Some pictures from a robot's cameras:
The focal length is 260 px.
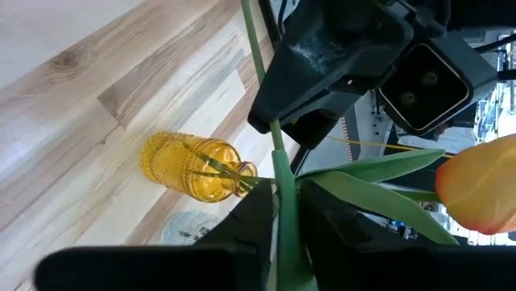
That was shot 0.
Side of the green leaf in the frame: right.
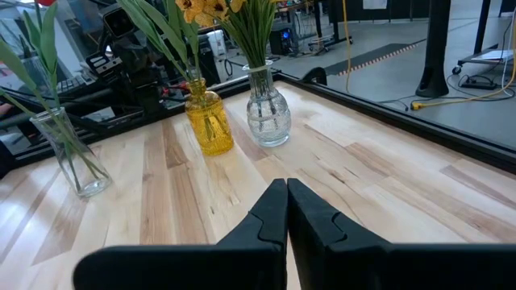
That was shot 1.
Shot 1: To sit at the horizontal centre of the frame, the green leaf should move right.
